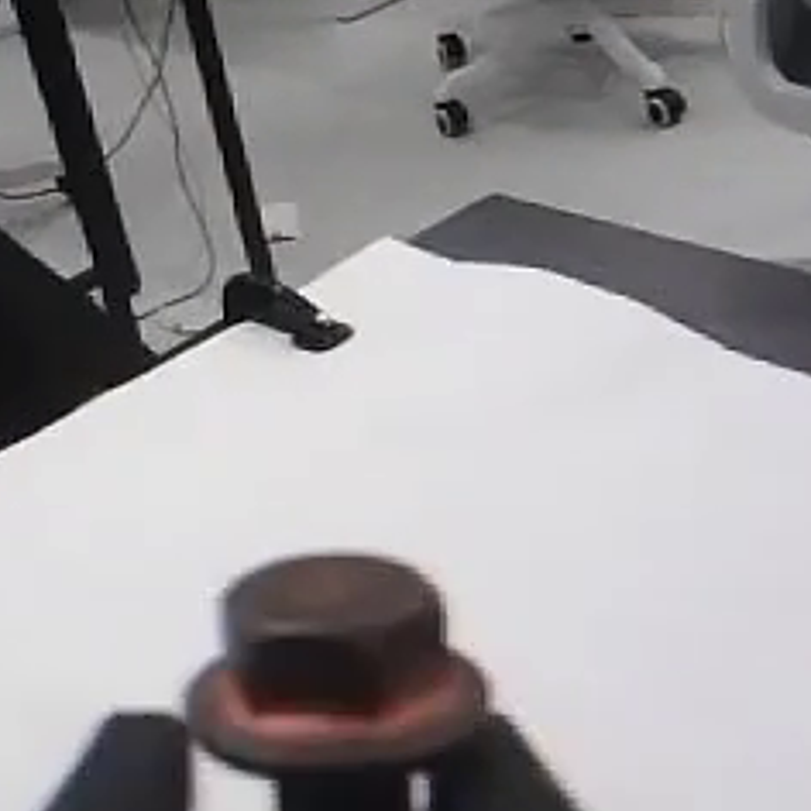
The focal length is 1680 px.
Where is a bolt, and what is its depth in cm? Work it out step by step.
Position in the image: (341, 661)
Endpoints: (221, 634), (445, 634)
Apparent span = 445 - 221 = 224 px
Actual span ~ 1.5 cm
Distance = focal length * actual span / apparent span = 1680 * 1.5 / 224 = 11.2 cm
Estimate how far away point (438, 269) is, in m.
0.773
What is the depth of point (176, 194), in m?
2.860
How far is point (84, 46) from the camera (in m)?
3.530
